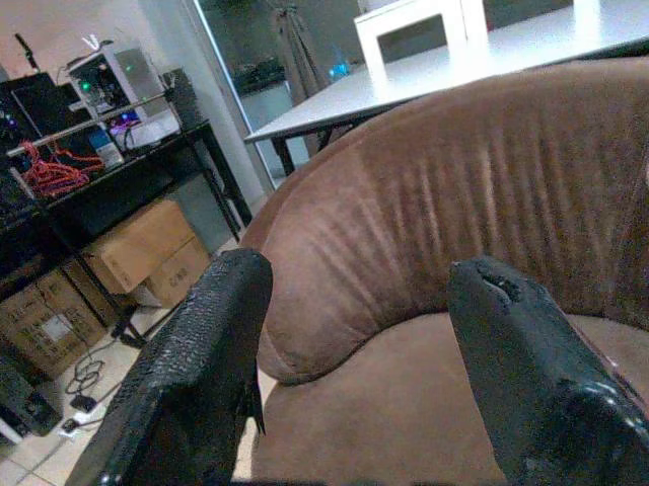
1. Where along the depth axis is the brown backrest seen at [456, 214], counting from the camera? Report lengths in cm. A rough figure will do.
70
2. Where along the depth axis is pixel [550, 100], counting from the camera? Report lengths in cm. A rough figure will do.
63
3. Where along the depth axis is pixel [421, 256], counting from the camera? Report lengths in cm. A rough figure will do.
74
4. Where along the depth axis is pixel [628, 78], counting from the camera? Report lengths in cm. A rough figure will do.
57
